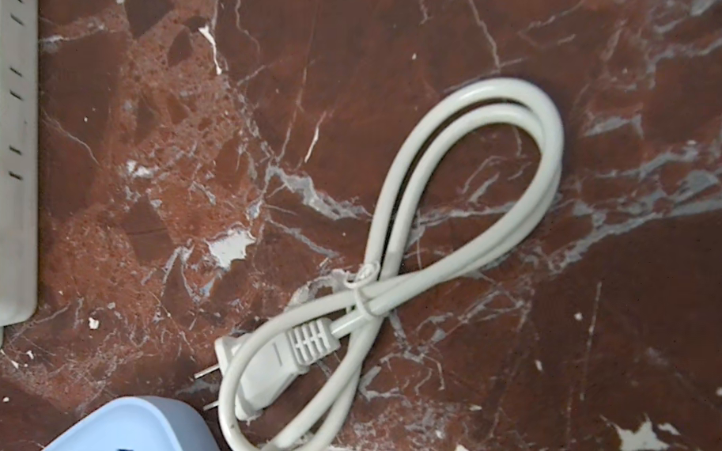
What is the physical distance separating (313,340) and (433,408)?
0.047 metres

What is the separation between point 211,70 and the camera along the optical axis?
0.827ft

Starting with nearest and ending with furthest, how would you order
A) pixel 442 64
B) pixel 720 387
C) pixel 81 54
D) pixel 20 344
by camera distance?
pixel 720 387, pixel 442 64, pixel 20 344, pixel 81 54

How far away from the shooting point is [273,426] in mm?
199

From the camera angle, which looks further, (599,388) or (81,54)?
(81,54)

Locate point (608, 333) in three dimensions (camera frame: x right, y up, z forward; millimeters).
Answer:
(75, -33, 180)

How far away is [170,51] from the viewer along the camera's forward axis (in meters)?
0.262

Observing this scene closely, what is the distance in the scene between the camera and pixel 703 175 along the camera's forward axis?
7.38 inches

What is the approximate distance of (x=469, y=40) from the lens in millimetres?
221

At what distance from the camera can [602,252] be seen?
0.188 metres

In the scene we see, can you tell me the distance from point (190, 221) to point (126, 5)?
0.122 m

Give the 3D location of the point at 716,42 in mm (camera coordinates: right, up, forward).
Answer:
(106, 50, 198)

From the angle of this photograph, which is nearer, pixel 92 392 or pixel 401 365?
pixel 401 365

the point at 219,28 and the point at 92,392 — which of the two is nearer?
the point at 92,392

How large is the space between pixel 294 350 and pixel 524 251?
0.084m

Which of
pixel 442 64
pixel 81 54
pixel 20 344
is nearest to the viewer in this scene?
pixel 442 64

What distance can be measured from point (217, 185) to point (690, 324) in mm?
176

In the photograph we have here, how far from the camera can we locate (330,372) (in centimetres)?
19.9

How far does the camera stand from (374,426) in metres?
0.189

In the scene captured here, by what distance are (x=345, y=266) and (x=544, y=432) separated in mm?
86

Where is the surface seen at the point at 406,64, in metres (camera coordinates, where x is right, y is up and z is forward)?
(0.015, 0.056, 0.225)

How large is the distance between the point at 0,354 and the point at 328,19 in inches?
8.65

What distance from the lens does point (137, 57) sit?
0.268 metres
